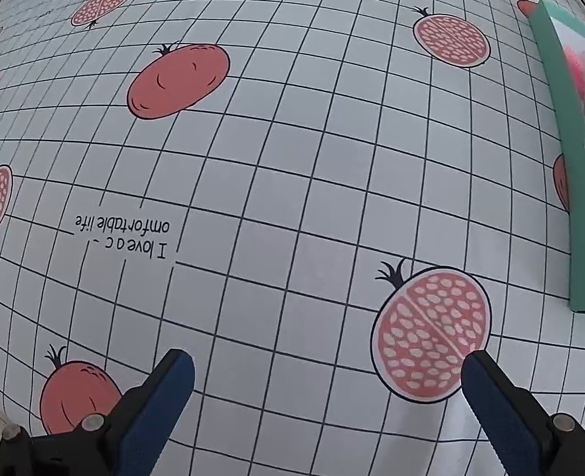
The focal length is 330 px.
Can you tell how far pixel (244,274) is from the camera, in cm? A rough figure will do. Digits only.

16

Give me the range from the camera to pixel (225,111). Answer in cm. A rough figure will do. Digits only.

18

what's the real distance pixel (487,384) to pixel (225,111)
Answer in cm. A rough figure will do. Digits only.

19

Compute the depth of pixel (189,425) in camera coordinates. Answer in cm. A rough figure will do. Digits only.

14

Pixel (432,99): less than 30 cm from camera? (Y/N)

Y

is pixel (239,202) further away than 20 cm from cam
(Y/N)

N

